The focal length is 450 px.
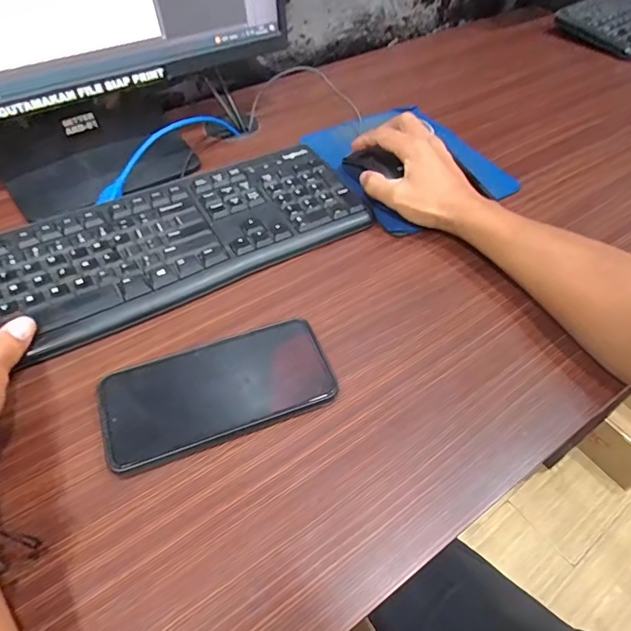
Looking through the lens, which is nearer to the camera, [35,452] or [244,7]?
[35,452]

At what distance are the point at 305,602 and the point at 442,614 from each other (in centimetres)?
36.1

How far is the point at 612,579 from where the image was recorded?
90.0 centimetres

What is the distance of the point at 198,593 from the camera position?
0.25m

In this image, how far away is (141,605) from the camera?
0.821 feet

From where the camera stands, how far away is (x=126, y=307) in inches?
14.98

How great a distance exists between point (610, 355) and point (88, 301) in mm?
416

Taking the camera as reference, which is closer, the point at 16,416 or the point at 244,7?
the point at 16,416

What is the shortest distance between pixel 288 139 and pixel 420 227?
212mm

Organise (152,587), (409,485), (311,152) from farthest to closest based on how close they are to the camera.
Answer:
(311,152) > (409,485) > (152,587)

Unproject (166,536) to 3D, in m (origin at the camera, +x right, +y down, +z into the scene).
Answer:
(-0.091, 0.137, 0.274)

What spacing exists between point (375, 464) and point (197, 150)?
1.400 ft

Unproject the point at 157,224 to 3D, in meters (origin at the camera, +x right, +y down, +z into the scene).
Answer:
(-0.147, -0.084, 0.435)

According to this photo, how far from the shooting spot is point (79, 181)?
498 mm

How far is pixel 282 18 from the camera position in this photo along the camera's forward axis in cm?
53.6

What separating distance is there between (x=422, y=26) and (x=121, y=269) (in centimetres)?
71.4

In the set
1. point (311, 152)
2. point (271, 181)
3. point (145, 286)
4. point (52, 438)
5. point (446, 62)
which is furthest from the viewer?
point (446, 62)

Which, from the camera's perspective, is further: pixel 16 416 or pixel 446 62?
pixel 446 62

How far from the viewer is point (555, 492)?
3.359 feet

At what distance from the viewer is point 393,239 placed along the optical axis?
447 mm

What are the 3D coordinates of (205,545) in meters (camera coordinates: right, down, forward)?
(-0.066, 0.141, 0.268)

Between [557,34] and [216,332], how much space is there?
0.77 meters

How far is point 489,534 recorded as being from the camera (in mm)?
992
